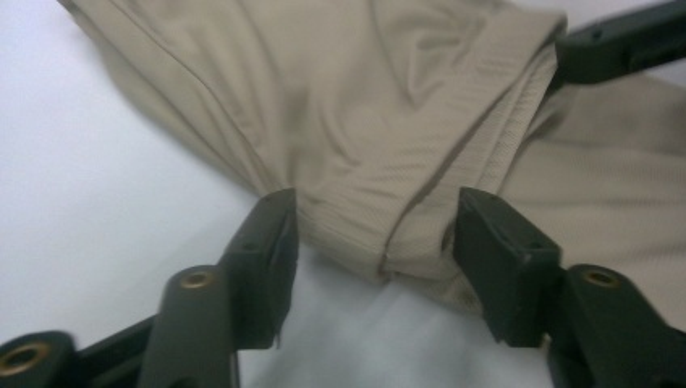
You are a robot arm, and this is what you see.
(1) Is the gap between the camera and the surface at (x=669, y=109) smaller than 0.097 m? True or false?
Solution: false
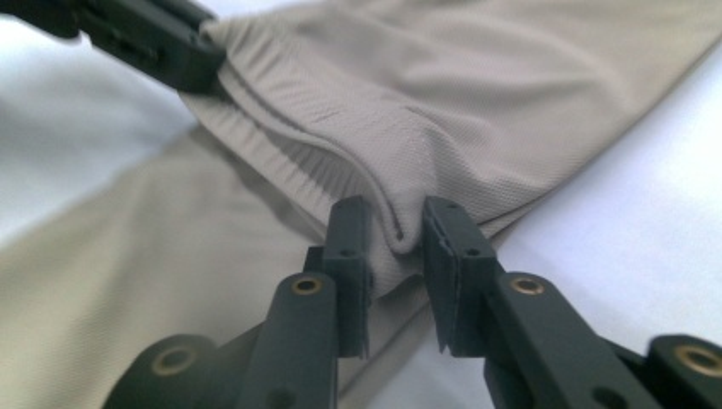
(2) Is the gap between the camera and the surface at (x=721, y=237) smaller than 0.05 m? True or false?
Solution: false
